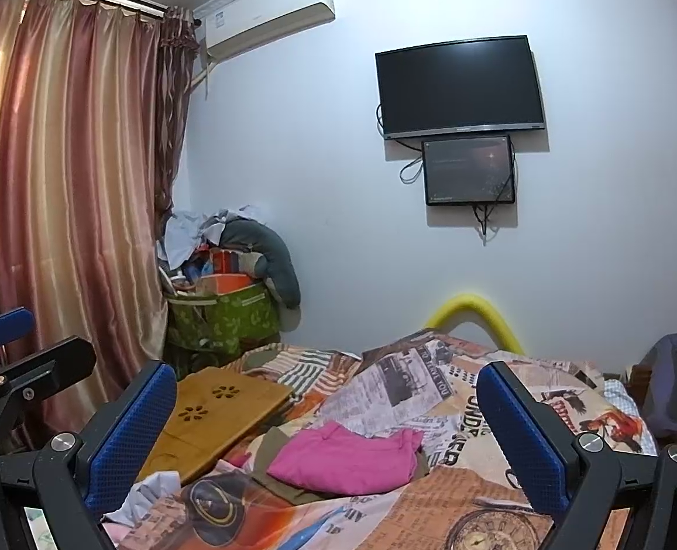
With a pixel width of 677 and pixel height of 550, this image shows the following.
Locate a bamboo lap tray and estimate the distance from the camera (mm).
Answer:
(219,422), 804 mm

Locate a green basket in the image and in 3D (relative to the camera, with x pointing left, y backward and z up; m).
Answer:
(224, 323), at (0.533, -1.635, -0.229)

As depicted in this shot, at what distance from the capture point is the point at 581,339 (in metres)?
1.385

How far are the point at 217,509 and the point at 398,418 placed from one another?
1.430 ft

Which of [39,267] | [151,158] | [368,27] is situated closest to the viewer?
[39,267]

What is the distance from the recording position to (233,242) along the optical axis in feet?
6.022

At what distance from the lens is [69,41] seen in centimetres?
122.1

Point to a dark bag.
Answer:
[663, 387]

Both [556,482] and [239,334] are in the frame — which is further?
[239,334]

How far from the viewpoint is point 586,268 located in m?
1.336

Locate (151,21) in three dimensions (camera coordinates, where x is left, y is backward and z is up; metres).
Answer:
(1.233, -1.731, 1.689)

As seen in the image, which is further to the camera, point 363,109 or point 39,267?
point 363,109

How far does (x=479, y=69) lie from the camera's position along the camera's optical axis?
1312 mm

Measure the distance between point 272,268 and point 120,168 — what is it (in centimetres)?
100.8

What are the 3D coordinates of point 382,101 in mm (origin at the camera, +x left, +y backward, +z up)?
(-211, -1527, 799)

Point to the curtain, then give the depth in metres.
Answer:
(43, 200), 1.219 metres

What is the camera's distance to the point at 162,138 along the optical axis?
1.925m

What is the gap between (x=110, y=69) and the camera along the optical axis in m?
1.521

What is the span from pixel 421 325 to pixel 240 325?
0.881 metres

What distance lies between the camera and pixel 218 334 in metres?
1.654

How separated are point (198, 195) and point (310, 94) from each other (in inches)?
39.41
